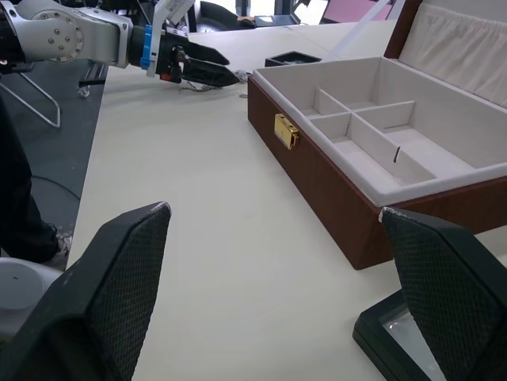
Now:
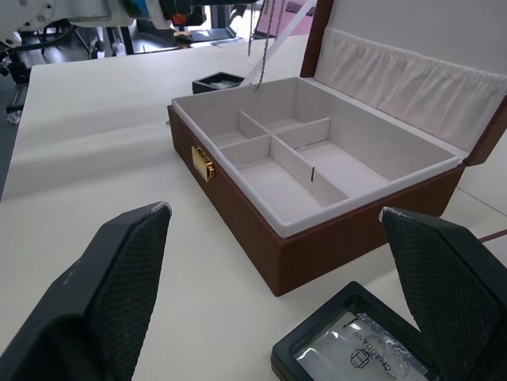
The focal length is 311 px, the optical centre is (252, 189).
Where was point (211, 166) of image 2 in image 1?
[296, 133]
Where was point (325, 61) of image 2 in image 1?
[415, 41]
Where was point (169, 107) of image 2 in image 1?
[249, 77]
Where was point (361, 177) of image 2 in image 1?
[447, 164]
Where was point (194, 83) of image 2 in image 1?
[267, 60]
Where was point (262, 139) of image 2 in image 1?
[342, 116]
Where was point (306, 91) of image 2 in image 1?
[389, 72]
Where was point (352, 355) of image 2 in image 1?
hidden
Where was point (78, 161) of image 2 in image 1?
[157, 124]
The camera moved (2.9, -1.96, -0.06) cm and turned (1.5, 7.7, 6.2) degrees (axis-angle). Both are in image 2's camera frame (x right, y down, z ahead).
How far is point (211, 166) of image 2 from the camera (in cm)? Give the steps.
Match in image 1: (296, 133)
Lens distortion: small
Corrected for the turn = (296, 133) rotated by (-1.5, -7.7, -6.2) degrees = (248, 140)
Parallax in x = 248 - 211 = 37 px
Pixels from centre = 248 - 252 = -4 px
Depth = (focal length * move right - pixels from centre * move ahead) / parallax = (311 * 2.9 - (-4) * (-0.06)) / 37 = (901.9 - 0.24) / 37 = 901.66 / 37 = 24.4 cm
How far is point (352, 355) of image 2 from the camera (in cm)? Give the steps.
Match in image 1: hidden, so can't triangulate
Estimated depth ≈ 16.4 cm
